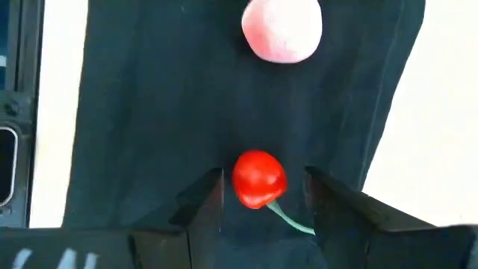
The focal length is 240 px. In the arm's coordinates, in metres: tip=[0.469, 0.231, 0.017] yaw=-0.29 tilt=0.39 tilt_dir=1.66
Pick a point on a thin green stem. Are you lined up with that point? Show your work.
Thin green stem: pixel (272, 205)
Where the gripper would land: (267, 176)
Error right in the image ≈ 0.002 m
Error up in the image ≈ -0.015 m
Image right, in the arm's axes = (cos(yaw), sin(yaw)) = (cos(-0.29), sin(-0.29)) = (0.958, -0.286)
Image up, in the arm's axes = (-sin(yaw), cos(yaw)) = (0.286, 0.958)
Move = error right × image right + error up × image up = 0.002 × (0.958, -0.286) + (-0.015) × (0.286, 0.958) = (-0.002, -0.015) m
New position = tip + move = (0.469, 0.231) + (-0.002, -0.015) = (0.467, 0.216) m
Distance to move = √((-0.002)² + (-0.015)²) = 0.015 m
Lined up (within 0.02 m)? 0.015 < 0.02, so yes
